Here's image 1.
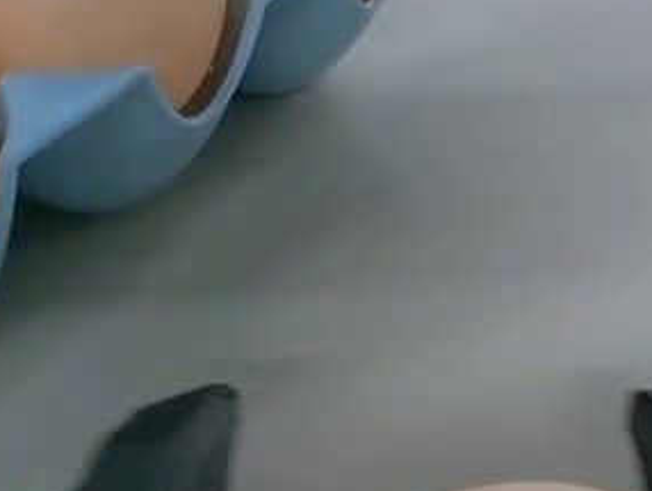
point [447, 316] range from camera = 4.9 in
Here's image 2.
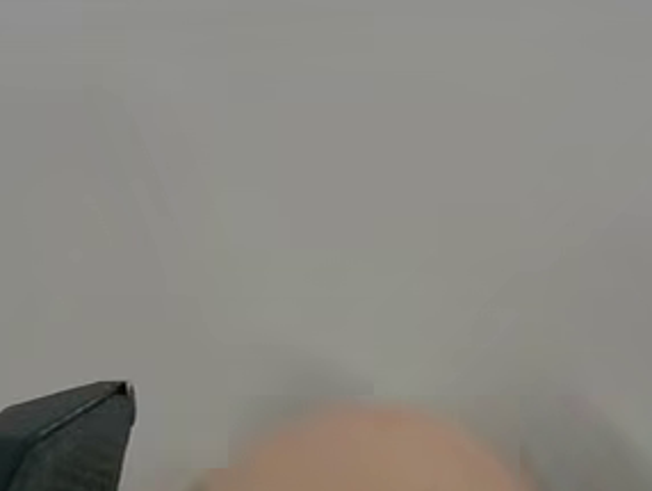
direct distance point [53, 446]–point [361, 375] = 2.5 in
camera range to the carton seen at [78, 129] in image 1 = 4.6 in
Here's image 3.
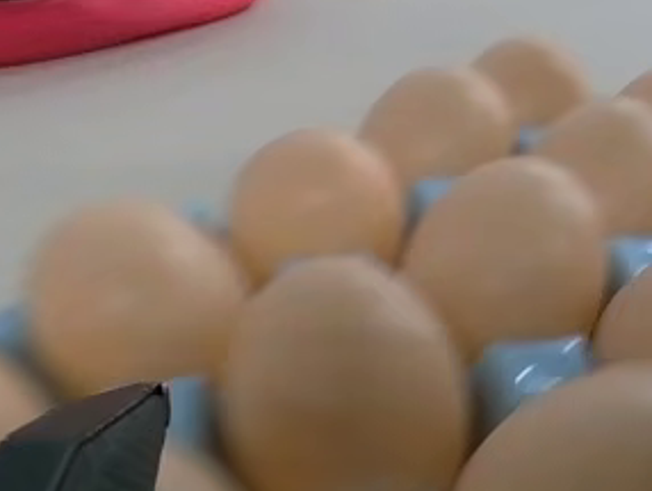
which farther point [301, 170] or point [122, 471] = point [301, 170]
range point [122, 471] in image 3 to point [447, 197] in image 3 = 4.0 in
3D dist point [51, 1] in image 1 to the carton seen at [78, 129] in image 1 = 0.6 in
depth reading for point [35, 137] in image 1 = 4.3 in
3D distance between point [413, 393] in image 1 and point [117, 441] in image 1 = 1.6 in
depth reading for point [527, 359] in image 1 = 4.6 in
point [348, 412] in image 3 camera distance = 4.7 in
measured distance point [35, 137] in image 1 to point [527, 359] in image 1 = 2.7 in
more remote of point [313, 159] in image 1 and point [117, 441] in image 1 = point [313, 159] in image 1
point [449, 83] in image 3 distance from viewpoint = 8.6 in
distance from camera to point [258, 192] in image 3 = 7.2 in
